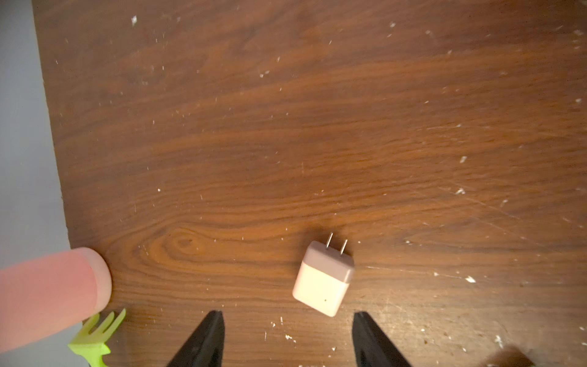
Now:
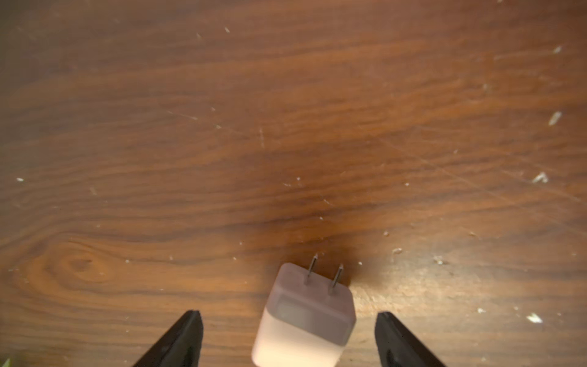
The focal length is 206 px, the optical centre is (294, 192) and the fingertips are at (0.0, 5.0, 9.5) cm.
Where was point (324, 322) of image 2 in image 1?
[336, 269]
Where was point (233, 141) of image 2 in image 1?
[286, 170]
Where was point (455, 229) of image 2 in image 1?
[415, 221]
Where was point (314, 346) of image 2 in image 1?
[329, 283]
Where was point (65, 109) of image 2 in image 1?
[194, 151]
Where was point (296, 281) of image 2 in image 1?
[320, 247]
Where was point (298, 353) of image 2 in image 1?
[320, 286]
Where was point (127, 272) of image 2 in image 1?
[214, 248]
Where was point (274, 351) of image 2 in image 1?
[307, 286]
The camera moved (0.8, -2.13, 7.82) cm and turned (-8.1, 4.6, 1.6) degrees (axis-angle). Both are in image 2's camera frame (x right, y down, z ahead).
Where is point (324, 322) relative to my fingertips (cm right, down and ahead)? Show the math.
Same point in image 1: (336, 269)
Lens distortion: small
With the camera's turn undone = (336, 269) rotated by (8.1, -4.6, -1.6) degrees = (319, 236)
Parallax in y = 236 - 322 = -86 px
Pixels from centre = 236 - 192 = 44 px
Depth = (focal length * move down - pixels from centre * move ahead) / parallax = (206 * (-2.13) - 44 * 7.82) / (-86) = (-438.78 - 344.08) / (-86) = -782.86 / (-86) = 9.1 cm
Right of the camera ~ 1.4 cm
Down from the camera ~ 5.4 cm
From the fingertips = (right, down, depth) - fingertips = (1.4, 5.4, 9.1) - (0.0, 5.0, 9.5) = (1.4, 0.4, -0.4) cm
Would the fingertips close on that exact spot? yes
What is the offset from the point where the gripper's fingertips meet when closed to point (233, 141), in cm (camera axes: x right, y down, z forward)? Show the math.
Same point in image 1: (286, 170)
Lens distortion: small
With the camera's turn undone = (286, 170) rotated by (8.1, -4.6, -1.6) degrees = (268, 140)
Parallax in x = 268 - 233 = 35 px
Pixels from centre = 268 - 294 = -26 px
Depth = (focal length * move right - pixels from centre * move ahead) / parallax = (206 * 0.8 - (-26) * 7.82) / 35 = (164.8 - (-203.32)) / 35 = 368.12 / 35 = 10.5 cm
Right of the camera ~ -3.1 cm
Down from the camera ~ -2.4 cm
From the fingertips = (right, down, depth) - fingertips = (-3.1, -2.4, 10.5) - (0.0, 5.0, 9.5) = (-3.1, -7.4, 1.0) cm
Would the fingertips close on that exact spot? no
